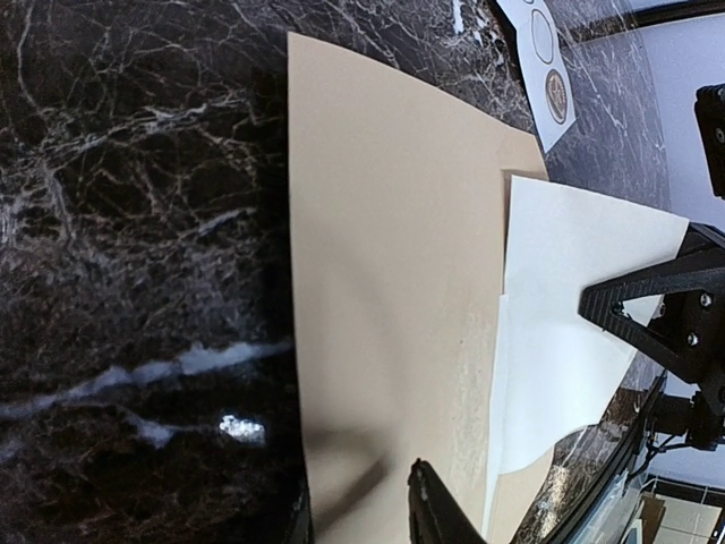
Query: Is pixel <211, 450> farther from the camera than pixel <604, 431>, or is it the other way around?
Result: Pixel <604, 431>, I'd say.
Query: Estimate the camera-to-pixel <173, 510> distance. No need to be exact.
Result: Somewhere near 0.07m.
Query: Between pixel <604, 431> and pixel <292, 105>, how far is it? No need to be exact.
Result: Best guess: 0.36m.
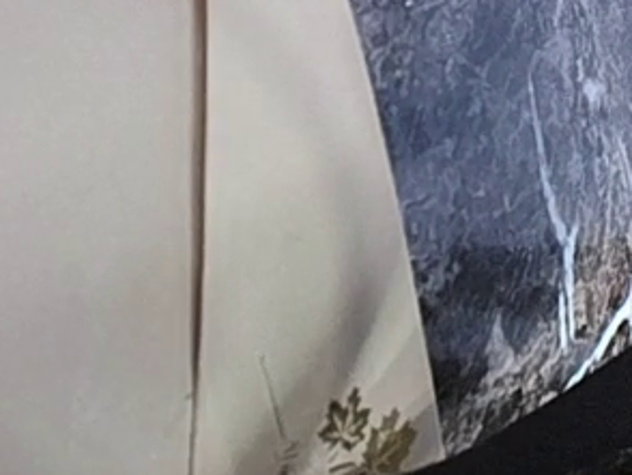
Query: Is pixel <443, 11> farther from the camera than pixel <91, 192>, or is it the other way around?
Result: Pixel <443, 11>, I'd say.
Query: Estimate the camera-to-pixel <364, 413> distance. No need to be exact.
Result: Somewhere near 0.12m.
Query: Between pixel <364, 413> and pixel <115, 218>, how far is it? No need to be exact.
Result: Best guess: 0.06m.
